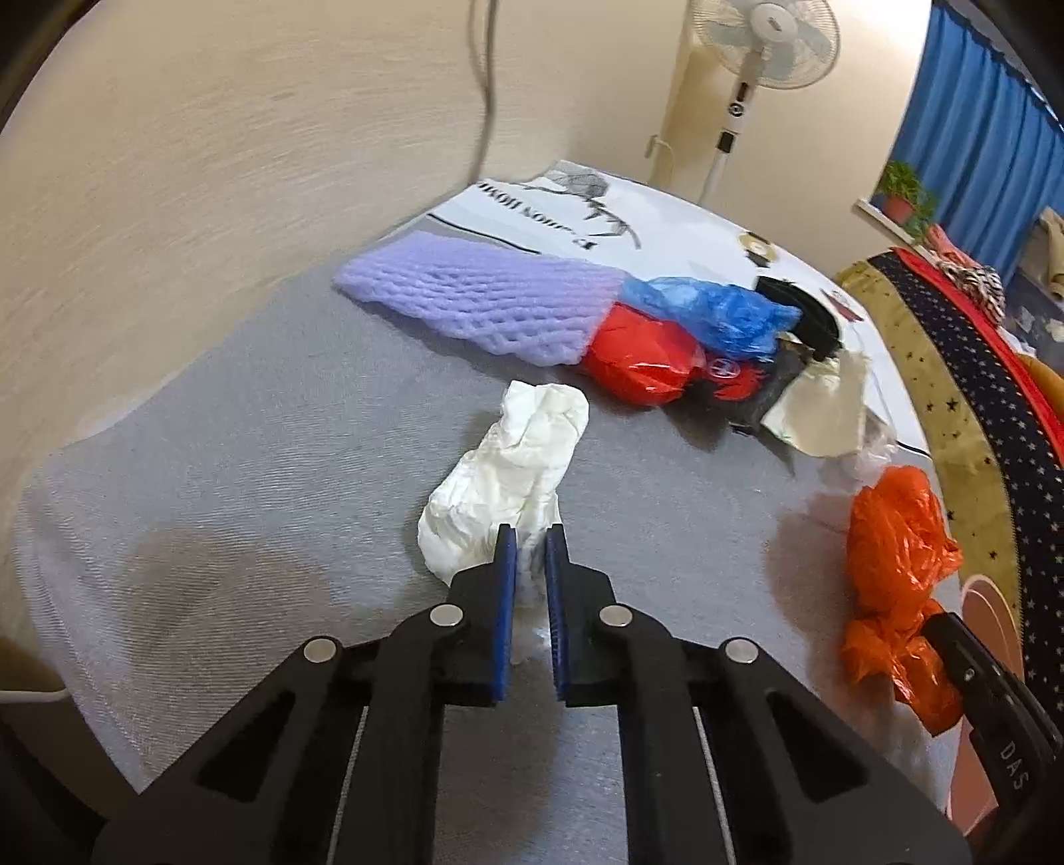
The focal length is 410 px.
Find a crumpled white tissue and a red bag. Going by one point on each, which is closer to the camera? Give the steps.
Crumpled white tissue: pixel (508, 472), depth ~ 13.6 cm
Red bag: pixel (638, 359), depth ~ 18.3 cm
Compare the depths: 13.6 < 18.3
Closer: crumpled white tissue
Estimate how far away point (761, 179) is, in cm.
108.0
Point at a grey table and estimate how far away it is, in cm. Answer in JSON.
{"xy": [265, 505], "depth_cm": 12.8}
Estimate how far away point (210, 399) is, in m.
0.147
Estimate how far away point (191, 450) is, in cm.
13.0
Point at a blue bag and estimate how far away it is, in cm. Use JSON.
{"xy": [719, 309], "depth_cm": 19.6}
